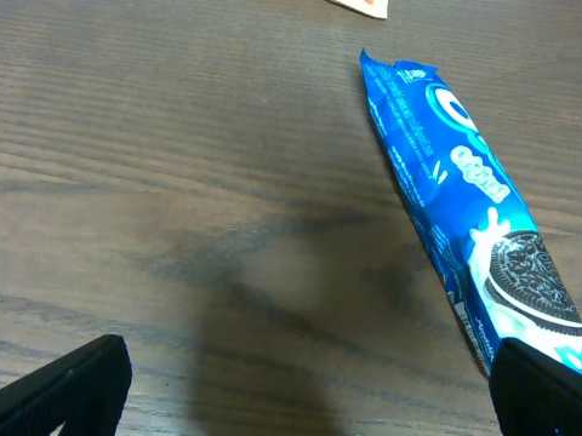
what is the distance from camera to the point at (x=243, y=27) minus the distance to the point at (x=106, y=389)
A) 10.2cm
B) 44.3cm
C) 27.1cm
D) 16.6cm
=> D) 16.6cm
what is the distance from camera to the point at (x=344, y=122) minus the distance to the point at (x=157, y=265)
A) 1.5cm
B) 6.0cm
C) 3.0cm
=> C) 3.0cm
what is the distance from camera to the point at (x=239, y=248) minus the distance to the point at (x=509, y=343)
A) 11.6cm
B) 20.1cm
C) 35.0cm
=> A) 11.6cm
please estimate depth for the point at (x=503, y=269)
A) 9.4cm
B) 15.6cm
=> B) 15.6cm
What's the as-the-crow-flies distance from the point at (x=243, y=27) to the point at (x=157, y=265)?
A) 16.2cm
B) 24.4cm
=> A) 16.2cm
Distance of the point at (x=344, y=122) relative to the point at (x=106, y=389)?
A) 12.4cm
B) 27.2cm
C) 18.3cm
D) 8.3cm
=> C) 18.3cm
